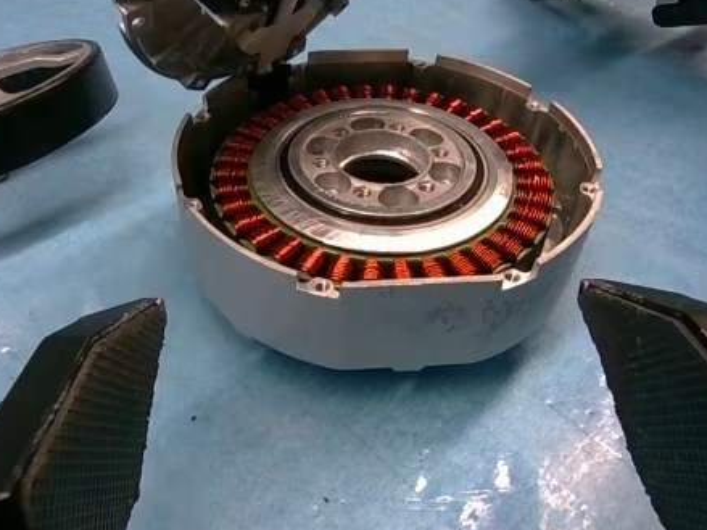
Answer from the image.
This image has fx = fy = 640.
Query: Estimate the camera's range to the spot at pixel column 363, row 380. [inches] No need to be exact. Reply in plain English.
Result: I'd estimate 5 inches.
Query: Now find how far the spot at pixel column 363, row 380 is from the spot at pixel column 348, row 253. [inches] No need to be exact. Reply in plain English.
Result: I'd say 1 inch.
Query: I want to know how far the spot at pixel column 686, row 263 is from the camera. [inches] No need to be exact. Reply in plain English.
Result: 7 inches or so.
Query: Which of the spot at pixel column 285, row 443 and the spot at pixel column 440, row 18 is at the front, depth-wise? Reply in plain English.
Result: The spot at pixel column 285, row 443 is in front.
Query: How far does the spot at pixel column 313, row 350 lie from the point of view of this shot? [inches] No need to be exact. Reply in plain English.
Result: Approximately 5 inches.
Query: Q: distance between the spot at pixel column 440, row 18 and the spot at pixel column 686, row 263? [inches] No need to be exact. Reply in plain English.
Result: About 6 inches apart.
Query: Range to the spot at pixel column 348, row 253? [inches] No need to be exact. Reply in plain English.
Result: It's roughly 5 inches from the lens.
